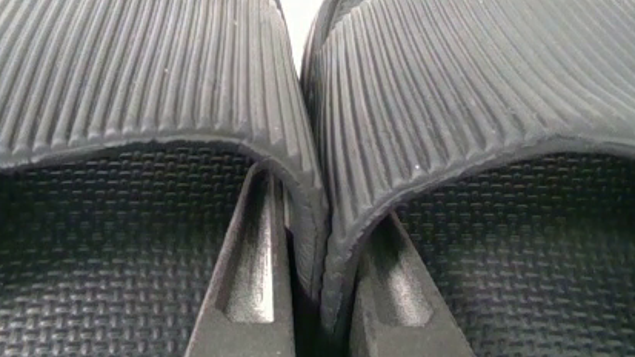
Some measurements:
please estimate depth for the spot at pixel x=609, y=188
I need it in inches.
The spot at pixel x=609, y=188 sits about 4.6 inches away.

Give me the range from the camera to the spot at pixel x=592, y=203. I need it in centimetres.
Looks like 11.4 centimetres.

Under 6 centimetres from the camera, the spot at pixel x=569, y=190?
no

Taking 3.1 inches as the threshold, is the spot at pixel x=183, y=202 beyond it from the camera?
yes

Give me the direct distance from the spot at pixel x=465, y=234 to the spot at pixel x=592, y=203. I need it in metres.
roughly 0.030 metres

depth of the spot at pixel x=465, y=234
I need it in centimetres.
The depth is 10.8 centimetres.

